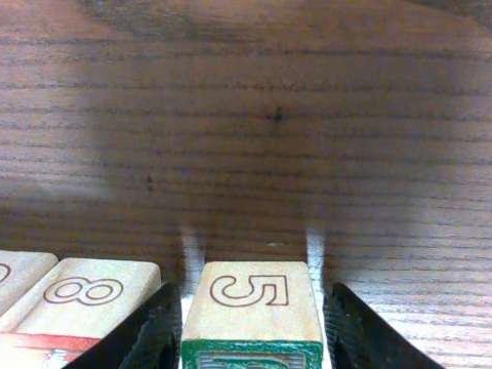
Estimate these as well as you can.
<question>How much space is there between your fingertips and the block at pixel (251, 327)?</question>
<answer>2.4 centimeters</answer>
